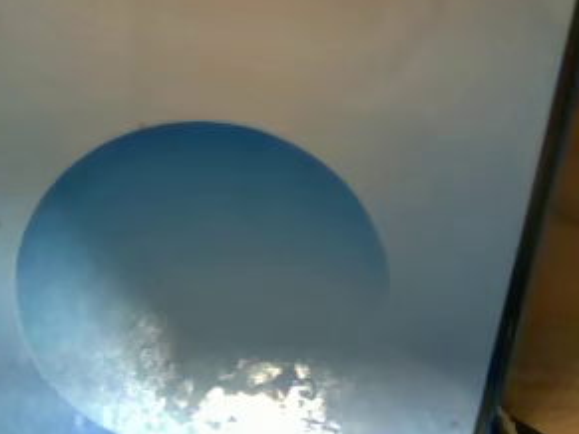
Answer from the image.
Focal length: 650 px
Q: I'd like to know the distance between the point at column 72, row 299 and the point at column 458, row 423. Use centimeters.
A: Around 5.1 centimetres.
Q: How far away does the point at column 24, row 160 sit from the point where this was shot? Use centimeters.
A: Around 6.8 centimetres.
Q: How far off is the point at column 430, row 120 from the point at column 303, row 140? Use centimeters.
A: Around 1.4 centimetres.
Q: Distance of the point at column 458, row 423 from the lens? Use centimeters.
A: Around 8.6 centimetres.
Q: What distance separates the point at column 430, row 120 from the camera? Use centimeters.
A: Around 7.1 centimetres.
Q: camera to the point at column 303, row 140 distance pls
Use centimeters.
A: Around 7.0 centimetres.
